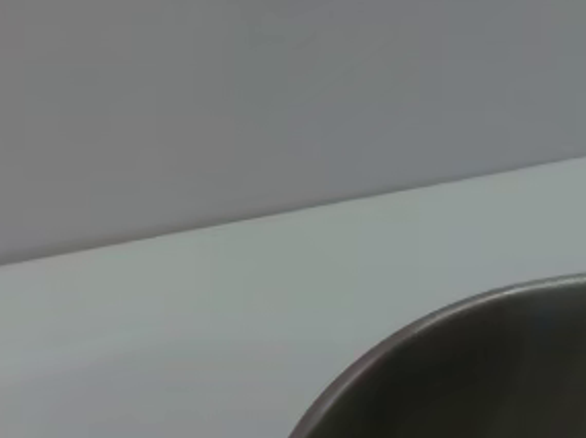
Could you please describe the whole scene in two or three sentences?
A plain grey area fills the upper part of the photo, meeting a pale, whitish surface along a slanted line. In the lower right corner, part of a dark, rounded object with a shiny, metallic-looking rim is visible. The rest of the pale surface in view looks empty.
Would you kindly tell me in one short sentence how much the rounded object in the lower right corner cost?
I'm sorry, but I can't tell its price from the photo.
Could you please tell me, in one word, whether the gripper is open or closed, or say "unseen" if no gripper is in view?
Unseen
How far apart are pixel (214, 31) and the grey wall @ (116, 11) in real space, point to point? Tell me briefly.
3.4 cm or so.
